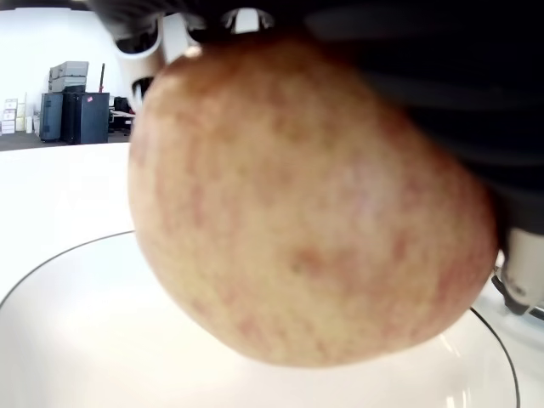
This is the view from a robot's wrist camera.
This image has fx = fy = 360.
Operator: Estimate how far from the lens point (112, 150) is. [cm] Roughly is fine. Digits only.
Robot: 57
